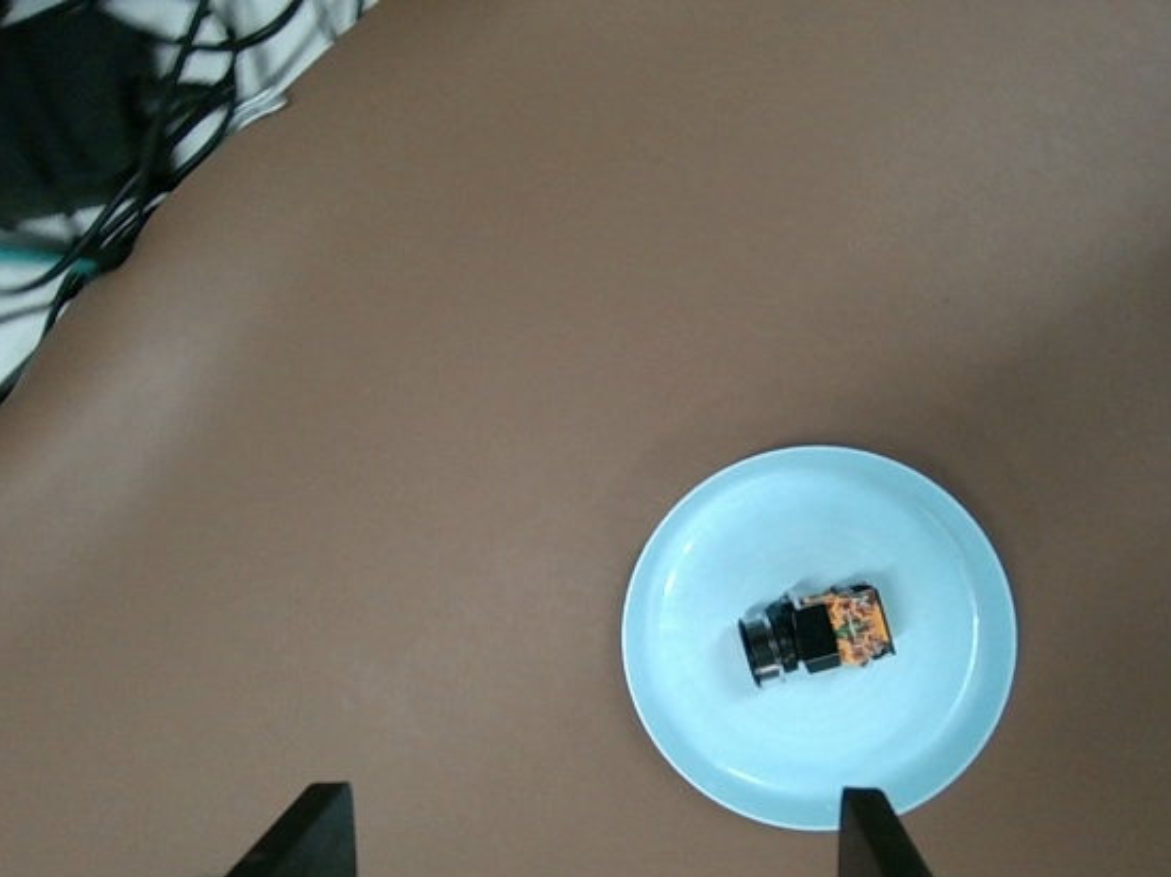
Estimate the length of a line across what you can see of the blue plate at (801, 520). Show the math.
Physical span ≈ 18.6 cm
Edge pixels: (628, 684), (1008, 589)
Span in pixels = √((1008 - 628)² + (684 - 589)²) = 392 px
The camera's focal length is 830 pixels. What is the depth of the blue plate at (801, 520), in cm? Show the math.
Depth = focal length × physical span / span in pixels = 830 × 18.6 / 392 = 39.4 cm
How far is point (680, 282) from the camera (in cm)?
40.8
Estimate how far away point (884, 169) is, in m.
0.395
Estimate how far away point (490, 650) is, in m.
0.429
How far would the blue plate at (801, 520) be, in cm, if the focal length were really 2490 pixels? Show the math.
Depth = focal length × physical span / span in pixels = 2490 × 18.6 / 392 = 118.1 cm
